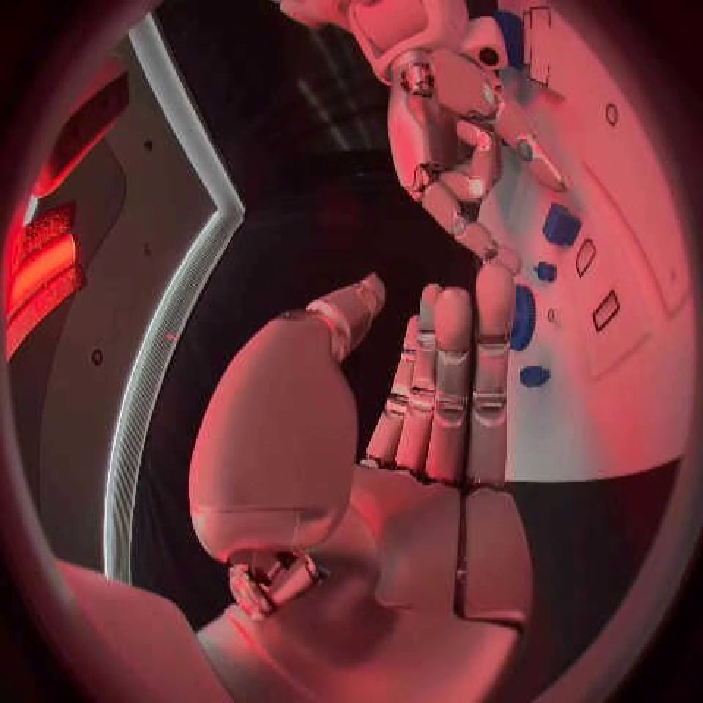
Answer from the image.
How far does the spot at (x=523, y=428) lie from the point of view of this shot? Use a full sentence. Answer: Looking through the camera, the spot at (x=523, y=428) is about 16.6 cm away.
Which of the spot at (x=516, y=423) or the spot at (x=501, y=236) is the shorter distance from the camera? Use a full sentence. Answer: Of the spot at (x=516, y=423) and the spot at (x=501, y=236), the camera is closer to the spot at (x=516, y=423).
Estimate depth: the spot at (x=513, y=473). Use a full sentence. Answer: Looking through the camera, the spot at (x=513, y=473) is about 17.0 cm away.
